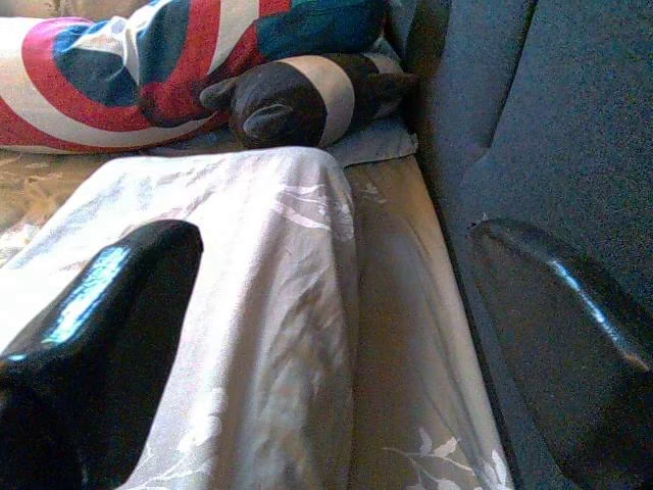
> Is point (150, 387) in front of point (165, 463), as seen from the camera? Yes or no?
Yes.
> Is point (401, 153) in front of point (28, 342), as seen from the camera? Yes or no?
No.
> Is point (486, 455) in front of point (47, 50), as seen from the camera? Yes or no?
Yes.
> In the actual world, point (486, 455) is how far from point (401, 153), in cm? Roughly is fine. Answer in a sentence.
I get 49 cm.
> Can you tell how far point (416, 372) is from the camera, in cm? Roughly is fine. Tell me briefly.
42 cm.
